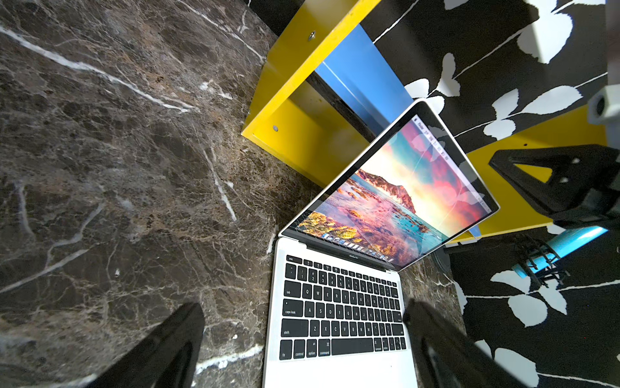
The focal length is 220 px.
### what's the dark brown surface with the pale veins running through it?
It's a marble-look surface, like a tabletop or counter.

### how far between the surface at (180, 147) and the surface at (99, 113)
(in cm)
The distance separating the surface at (180, 147) and the surface at (99, 113) is roughly 6.7 cm.

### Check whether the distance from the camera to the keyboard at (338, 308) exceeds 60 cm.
nope

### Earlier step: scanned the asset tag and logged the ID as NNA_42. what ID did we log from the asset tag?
NNA_42

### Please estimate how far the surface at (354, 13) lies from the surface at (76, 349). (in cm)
The straight-line distance between the surface at (354, 13) and the surface at (76, 349) is 29.9 cm.

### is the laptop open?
Yes, the laptop is open.

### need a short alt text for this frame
Wrist-camera view of an open silver laptop on a dark marbled surface beside a yellow and blue structure.

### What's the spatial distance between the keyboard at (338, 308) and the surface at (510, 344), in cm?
Measured in 3D, the distance from the keyboard at (338, 308) to the surface at (510, 344) is 66.3 cm.

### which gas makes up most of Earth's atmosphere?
Nitrogen

